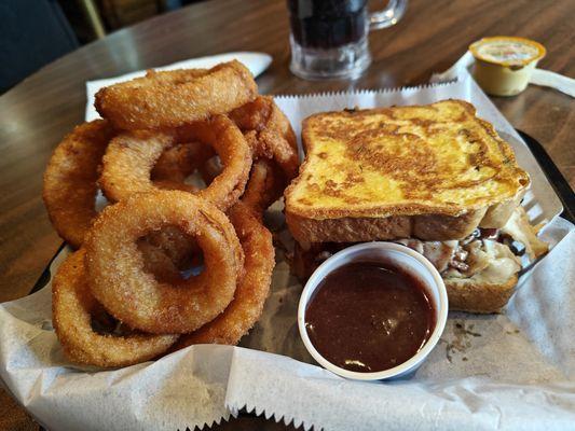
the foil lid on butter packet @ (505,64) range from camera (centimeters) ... 42
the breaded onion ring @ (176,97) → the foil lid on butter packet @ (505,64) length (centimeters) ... 21
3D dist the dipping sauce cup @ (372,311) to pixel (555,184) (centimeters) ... 13
